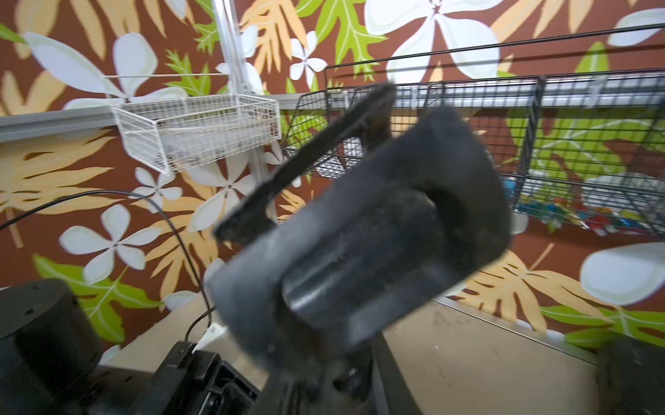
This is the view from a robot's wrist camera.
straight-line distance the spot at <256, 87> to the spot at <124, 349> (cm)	62.0
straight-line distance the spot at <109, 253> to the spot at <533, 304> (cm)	82.9
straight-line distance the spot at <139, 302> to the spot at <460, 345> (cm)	67.7
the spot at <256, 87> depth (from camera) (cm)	61.0
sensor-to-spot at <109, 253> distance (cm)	46.6
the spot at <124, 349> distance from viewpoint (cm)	47.3
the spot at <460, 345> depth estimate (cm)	42.2
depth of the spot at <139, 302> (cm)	52.7
